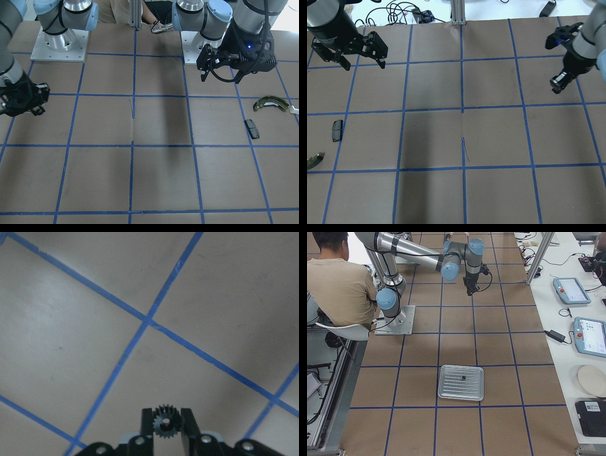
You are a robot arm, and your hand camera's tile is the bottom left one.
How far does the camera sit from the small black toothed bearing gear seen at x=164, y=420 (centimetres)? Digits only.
15.3
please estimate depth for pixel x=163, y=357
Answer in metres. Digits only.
0.341
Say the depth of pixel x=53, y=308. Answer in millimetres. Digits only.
334
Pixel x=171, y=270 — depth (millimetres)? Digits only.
319
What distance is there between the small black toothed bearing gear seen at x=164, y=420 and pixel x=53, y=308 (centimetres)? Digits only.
26.6
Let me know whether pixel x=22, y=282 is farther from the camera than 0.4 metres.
no
